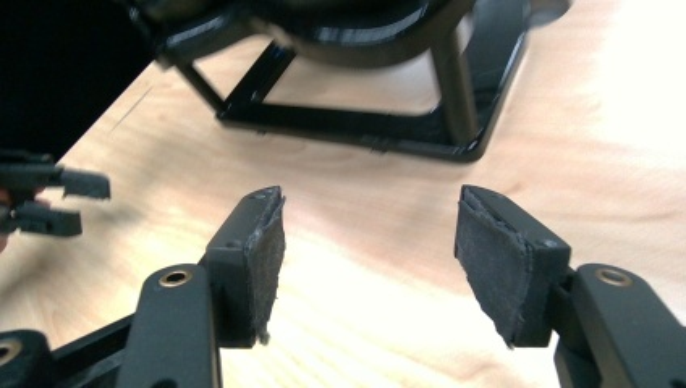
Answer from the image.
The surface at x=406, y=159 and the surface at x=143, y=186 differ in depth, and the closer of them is the surface at x=406, y=159.
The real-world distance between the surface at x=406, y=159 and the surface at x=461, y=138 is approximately 43 mm.
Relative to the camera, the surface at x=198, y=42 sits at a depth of 242 mm.
